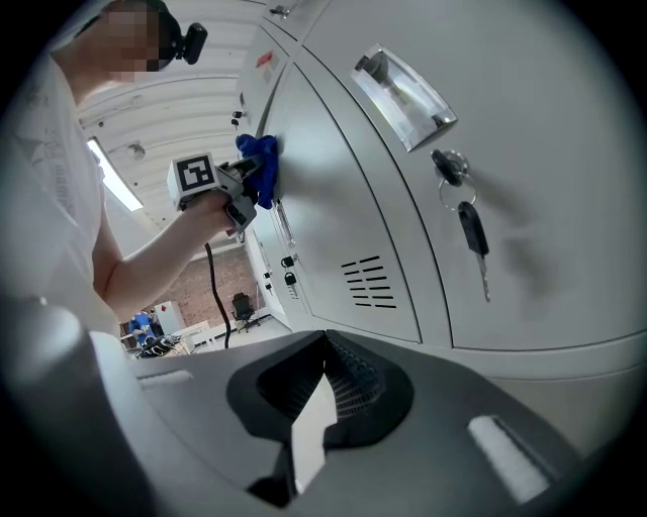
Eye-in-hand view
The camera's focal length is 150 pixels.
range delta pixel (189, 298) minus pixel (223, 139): 70.1 inches
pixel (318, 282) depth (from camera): 10.5 inches
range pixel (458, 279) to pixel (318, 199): 6.9 inches
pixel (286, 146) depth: 8.6 inches
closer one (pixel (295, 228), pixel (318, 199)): pixel (318, 199)
